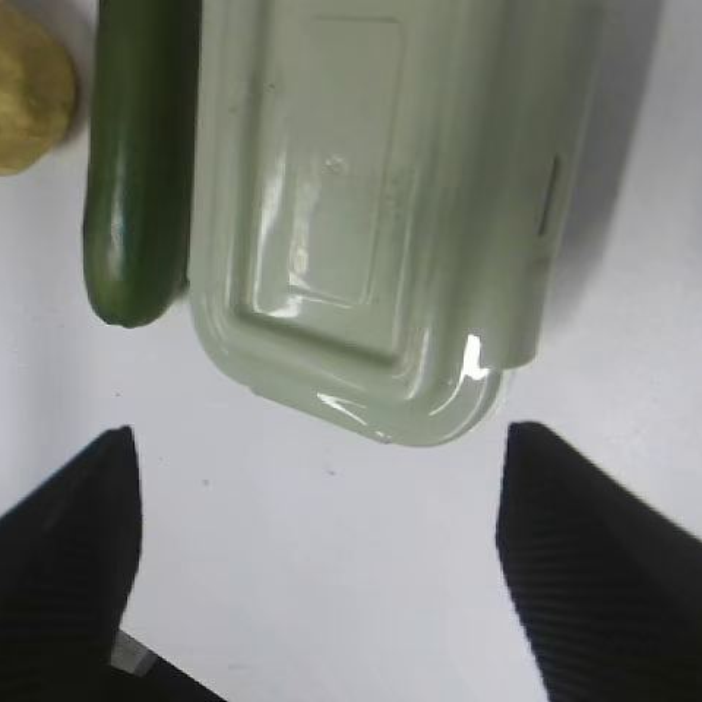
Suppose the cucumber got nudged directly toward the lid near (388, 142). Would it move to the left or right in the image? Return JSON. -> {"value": "right"}
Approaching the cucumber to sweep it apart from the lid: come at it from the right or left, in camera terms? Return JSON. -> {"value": "right"}
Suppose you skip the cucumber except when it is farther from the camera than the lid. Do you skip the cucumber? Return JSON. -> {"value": "no"}
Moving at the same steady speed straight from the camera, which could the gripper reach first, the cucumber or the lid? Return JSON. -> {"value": "the lid"}
